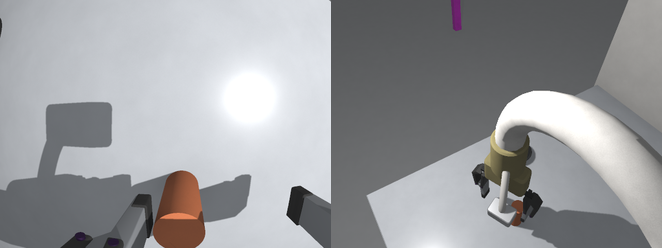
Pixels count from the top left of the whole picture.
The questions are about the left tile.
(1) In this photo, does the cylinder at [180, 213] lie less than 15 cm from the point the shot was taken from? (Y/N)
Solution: Y
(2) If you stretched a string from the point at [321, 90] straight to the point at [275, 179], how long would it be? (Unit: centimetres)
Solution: 11.0 cm
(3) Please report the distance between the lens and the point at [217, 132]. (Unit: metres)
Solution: 0.161 m
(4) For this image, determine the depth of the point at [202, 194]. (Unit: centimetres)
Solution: 16.8 cm
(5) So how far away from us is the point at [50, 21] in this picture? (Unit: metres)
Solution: 0.171 m
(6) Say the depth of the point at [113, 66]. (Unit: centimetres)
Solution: 16.6 cm
